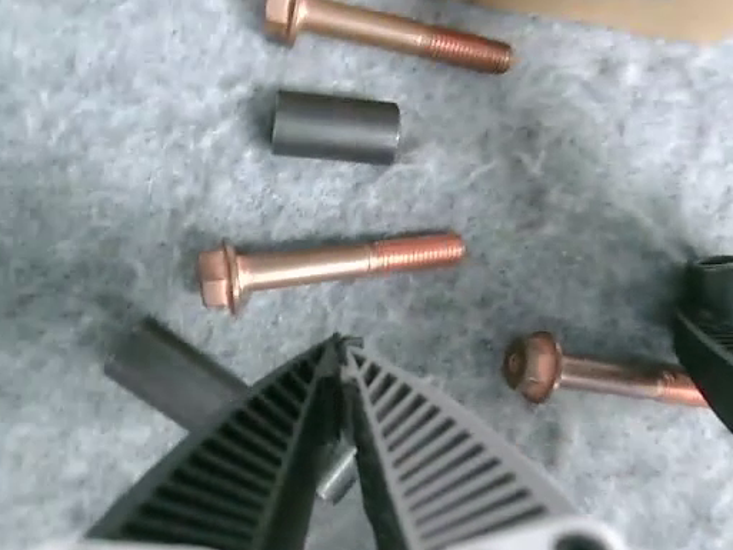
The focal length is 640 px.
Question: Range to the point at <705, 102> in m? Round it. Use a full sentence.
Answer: Seen from the camera, the point at <705, 102> lies at a depth of 0.20m.

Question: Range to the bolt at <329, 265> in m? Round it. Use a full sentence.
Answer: Seen from the camera, the bolt at <329, 265> lies at a depth of 0.17m.

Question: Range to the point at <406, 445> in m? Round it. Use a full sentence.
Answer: Seen from the camera, the point at <406, 445> lies at a depth of 0.10m.

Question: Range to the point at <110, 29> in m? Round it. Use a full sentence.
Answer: Seen from the camera, the point at <110, 29> lies at a depth of 0.17m.

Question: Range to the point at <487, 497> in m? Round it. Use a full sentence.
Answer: Seen from the camera, the point at <487, 497> lies at a depth of 0.09m.

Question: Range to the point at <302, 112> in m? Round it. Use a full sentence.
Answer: Seen from the camera, the point at <302, 112> lies at a depth of 0.17m.

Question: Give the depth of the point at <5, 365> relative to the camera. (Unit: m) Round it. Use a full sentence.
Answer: The point at <5, 365> sits 0.16m from the camera.

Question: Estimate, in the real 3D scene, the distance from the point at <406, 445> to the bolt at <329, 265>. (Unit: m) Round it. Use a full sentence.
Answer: distance from the point at <406, 445> to the bolt at <329, 265> is roughly 0.08m

